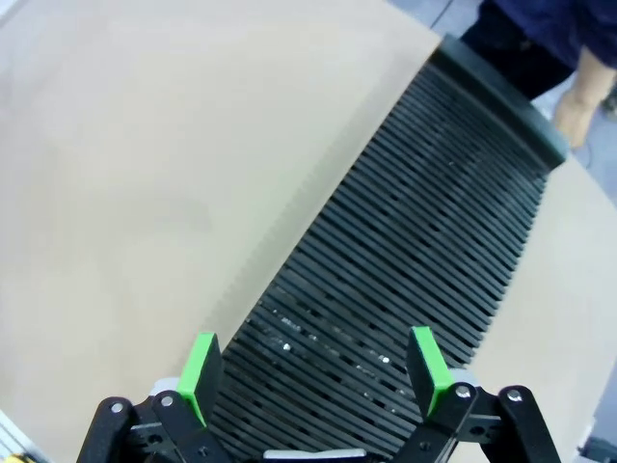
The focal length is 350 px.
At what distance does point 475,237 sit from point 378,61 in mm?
201

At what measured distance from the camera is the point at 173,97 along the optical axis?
28.2 centimetres

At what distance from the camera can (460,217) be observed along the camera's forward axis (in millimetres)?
282

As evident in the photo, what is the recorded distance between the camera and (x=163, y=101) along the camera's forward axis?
0.919 ft

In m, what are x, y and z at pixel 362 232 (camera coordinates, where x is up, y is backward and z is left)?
(0.005, -0.270, -0.041)

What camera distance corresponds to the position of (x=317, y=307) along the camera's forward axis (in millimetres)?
253

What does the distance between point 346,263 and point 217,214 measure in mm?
109

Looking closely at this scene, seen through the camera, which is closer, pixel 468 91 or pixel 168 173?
pixel 168 173

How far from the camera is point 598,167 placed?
4.449 feet

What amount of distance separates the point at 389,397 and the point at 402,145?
209 mm

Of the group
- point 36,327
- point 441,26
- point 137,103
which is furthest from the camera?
point 441,26

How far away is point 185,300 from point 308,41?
0.270 meters

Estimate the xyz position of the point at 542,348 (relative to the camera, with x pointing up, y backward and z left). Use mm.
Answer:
(-115, -293, -242)

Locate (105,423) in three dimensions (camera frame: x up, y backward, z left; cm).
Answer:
(-5.4, -7.8, 5.9)

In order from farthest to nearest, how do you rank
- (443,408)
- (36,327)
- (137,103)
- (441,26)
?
1. (441,26)
2. (137,103)
3. (36,327)
4. (443,408)

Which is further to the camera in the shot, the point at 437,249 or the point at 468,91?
the point at 468,91

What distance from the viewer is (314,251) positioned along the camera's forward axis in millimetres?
259

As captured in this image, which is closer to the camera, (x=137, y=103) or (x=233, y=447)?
(x=233, y=447)

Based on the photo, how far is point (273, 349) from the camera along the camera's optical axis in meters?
0.244

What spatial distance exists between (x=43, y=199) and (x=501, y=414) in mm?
351

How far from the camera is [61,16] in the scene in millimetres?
277

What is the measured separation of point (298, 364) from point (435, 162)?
20.1 centimetres

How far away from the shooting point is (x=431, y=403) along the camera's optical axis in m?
0.093
